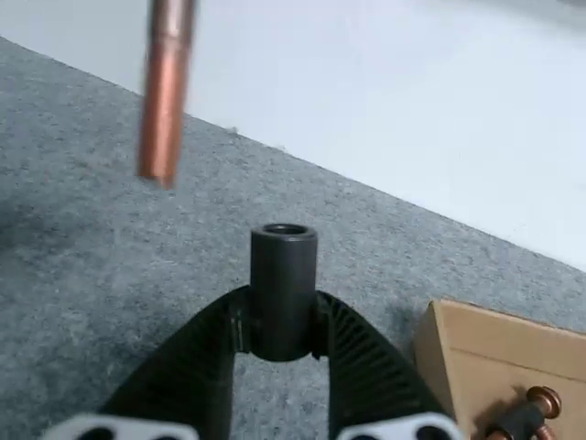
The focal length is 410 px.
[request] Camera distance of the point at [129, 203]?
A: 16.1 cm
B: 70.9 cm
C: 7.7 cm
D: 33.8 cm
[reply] D
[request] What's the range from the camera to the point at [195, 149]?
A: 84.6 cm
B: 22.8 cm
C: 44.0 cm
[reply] C
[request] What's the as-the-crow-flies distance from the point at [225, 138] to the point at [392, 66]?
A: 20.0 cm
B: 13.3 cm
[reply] A
